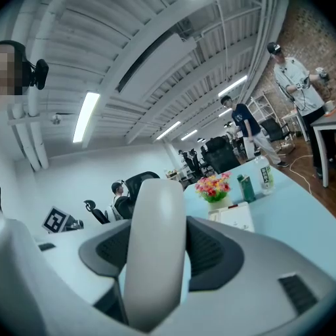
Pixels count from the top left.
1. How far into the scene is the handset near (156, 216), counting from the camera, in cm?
I'd say 9.3 cm.
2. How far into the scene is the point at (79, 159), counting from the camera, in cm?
I'd say 207.4 cm.
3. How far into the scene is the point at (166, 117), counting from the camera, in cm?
I'd say 361.0 cm.
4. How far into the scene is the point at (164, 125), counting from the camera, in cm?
I'd say 405.7 cm.
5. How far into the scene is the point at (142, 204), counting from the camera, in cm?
I'd say 9.8 cm.
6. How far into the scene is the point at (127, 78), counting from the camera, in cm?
I'd say 126.6 cm.
